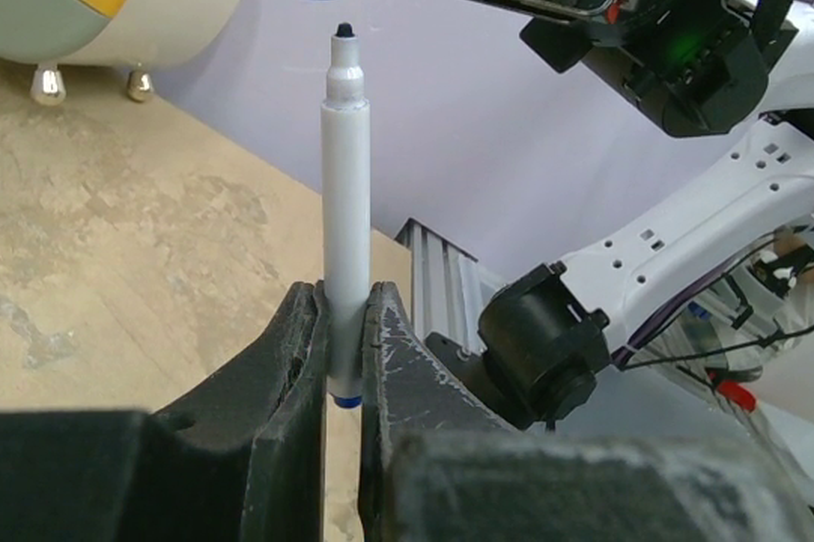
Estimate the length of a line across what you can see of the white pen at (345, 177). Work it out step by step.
Real size ≈ 7.5 cm
Edge pixels: (345, 23), (345, 407)
Size in pixels = 407 − 23 = 384 px
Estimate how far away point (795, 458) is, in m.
2.233
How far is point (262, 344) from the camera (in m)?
0.101
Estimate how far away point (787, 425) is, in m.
2.421
